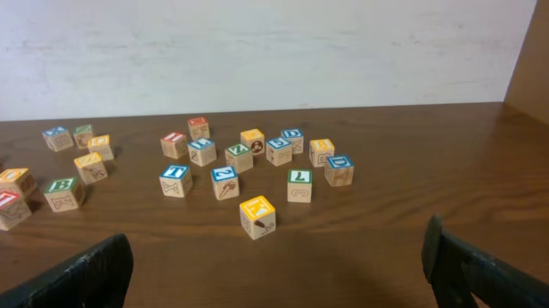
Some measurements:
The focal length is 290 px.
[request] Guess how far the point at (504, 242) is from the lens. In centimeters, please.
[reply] 30.2 centimeters
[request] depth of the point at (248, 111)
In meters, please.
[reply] 0.618 meters
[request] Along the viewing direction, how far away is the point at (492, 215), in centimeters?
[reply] 33.6 centimeters
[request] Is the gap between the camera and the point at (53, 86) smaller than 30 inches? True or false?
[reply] True
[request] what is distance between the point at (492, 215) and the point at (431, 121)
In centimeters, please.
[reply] 27.0 centimeters
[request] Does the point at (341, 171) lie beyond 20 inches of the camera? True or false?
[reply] False
